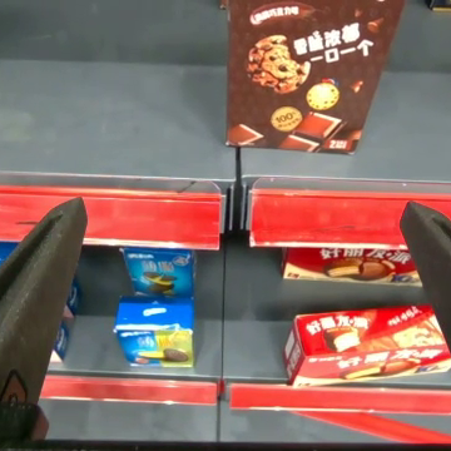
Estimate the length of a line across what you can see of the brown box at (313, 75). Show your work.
True size ≈ 9.1 cm
Endpoints: (229, 74), (379, 76)
Size in the image = √((379 − 229)² + (76 − 74)²) = 150 px
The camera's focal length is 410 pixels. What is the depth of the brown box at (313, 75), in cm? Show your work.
Depth = focal length × true size ÷ size in the image = 410 × 9.1 ÷ 150 = 24.9 cm
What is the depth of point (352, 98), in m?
0.26
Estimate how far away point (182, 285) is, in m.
0.59
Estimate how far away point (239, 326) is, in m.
0.62
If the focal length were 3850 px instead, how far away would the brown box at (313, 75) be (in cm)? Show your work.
Depth = focal length × true size ÷ size in the image = 3850 × 9.1 ÷ 150 = 233.6 cm
